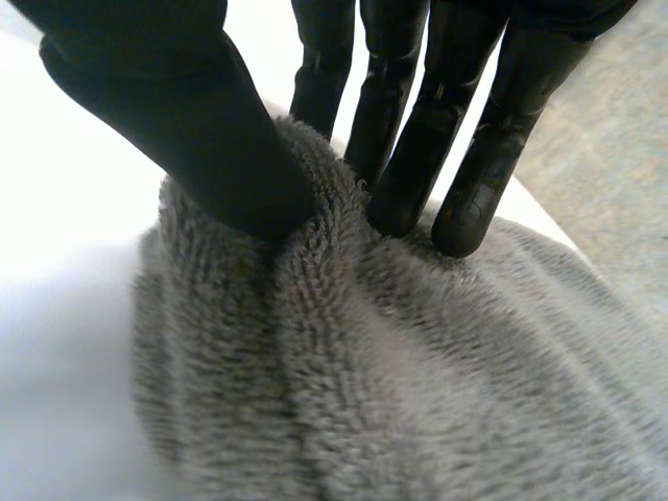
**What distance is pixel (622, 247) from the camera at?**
643 mm

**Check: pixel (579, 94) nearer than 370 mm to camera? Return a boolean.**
false

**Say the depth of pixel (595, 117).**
726 mm

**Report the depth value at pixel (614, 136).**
694 mm

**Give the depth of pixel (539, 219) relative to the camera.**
706 mm

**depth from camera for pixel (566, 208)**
729 mm

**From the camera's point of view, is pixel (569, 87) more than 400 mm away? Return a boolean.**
true

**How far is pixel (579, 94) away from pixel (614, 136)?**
117 mm

